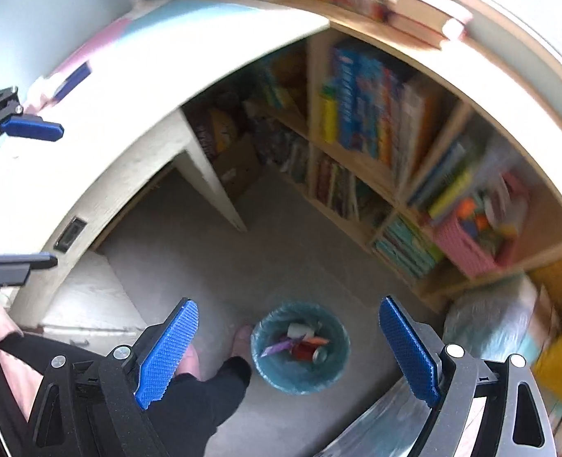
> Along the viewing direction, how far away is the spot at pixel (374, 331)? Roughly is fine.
82 centimeters
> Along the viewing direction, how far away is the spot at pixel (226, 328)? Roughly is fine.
86 centimeters
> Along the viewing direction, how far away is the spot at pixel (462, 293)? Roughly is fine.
66 centimeters
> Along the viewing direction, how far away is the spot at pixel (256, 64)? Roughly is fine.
58 centimeters
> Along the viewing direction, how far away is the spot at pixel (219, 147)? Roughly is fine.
74 centimeters
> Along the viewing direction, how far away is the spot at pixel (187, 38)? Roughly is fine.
29 centimeters
